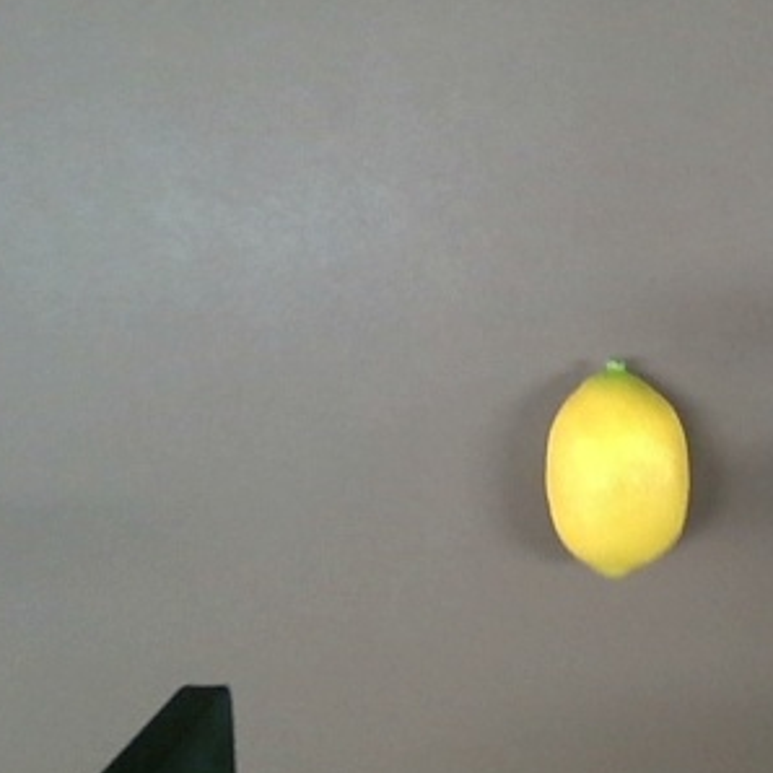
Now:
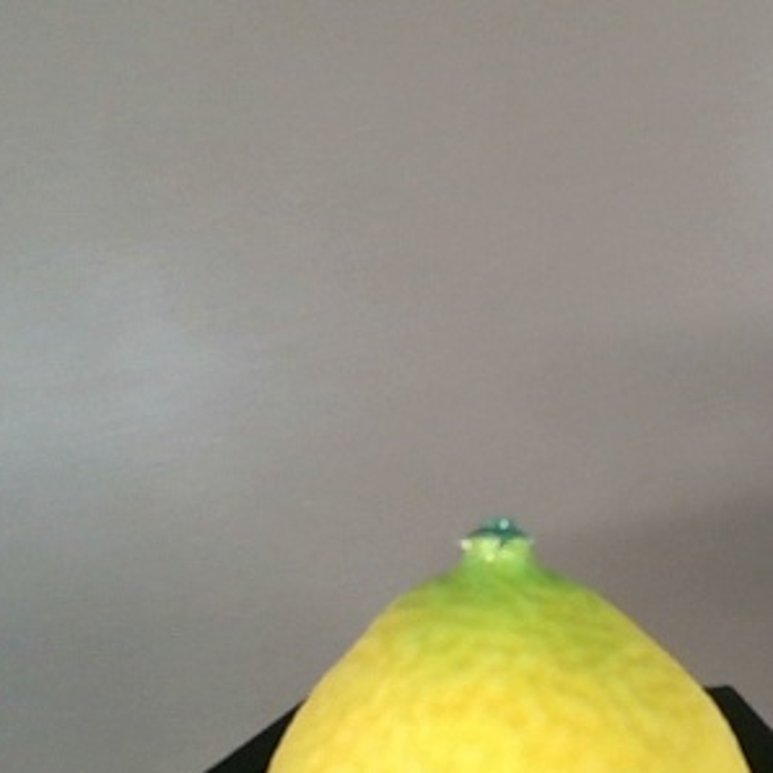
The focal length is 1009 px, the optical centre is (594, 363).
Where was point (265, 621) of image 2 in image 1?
[761, 392]
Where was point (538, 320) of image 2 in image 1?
out of view
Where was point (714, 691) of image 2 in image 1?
on the gripper
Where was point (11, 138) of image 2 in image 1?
[624, 44]
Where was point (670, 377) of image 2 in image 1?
out of view
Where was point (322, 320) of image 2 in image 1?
out of view
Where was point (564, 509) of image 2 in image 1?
out of view
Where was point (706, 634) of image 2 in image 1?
out of view
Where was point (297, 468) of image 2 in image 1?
out of view
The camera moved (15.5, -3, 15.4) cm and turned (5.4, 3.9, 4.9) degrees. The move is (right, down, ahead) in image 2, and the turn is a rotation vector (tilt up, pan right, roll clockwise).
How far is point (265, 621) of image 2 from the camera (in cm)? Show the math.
Same point in image 1: (761, 392)
Lens distortion: small
Corrected for the turn = (761, 392) rotated by (-5.4, -3.9, -4.9) degrees = (698, 475)
Shift in x = 698 - 265 = 433 px
Pixels from centre = 698 - 594 = 104 px
Depth = (focal length * move right - pixels from centre * move ahead) / shift = (1009 * 15.5 - 104 * 15.4) / 433 = (15639.5 - 1601.6) / 433 = 14037.9 / 433 = 32.4 cm
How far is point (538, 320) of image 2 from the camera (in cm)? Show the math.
Same point in image 1: out of view, so can't triangulate
Depth by eye: about 33.1 cm
